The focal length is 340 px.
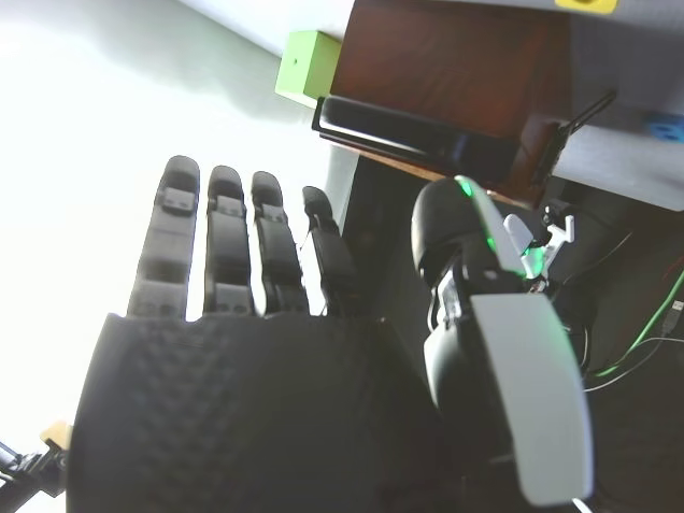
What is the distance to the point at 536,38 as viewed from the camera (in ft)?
0.572

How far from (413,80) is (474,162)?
0.233ft

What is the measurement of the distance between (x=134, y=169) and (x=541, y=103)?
404 millimetres

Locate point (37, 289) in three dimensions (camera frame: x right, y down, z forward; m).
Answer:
(-0.339, 0.036, 0.363)

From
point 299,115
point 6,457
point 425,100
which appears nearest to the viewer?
point 425,100

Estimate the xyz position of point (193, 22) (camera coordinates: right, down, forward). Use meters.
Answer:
(-0.165, -0.260, 0.379)

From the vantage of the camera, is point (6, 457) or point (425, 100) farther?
point (6, 457)

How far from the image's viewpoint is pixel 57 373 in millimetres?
393

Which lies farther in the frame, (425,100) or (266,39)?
(266,39)

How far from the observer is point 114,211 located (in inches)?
15.39

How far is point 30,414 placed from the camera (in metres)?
0.378

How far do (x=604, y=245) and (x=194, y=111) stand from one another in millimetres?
755

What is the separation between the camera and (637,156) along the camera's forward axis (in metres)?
0.349

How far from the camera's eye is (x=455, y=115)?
19.9 cm

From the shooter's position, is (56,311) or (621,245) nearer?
(56,311)

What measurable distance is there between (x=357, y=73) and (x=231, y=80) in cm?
26.9

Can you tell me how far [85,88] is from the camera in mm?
342

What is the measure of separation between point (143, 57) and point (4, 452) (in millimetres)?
442

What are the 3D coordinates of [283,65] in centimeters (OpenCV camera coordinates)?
(-5.9, -19.4, 35.1)

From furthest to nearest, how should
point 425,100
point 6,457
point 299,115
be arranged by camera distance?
point 299,115 → point 6,457 → point 425,100

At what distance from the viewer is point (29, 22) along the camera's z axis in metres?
0.300

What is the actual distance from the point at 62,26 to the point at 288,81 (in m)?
0.220

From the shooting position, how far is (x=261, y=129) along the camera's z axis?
47.2 centimetres
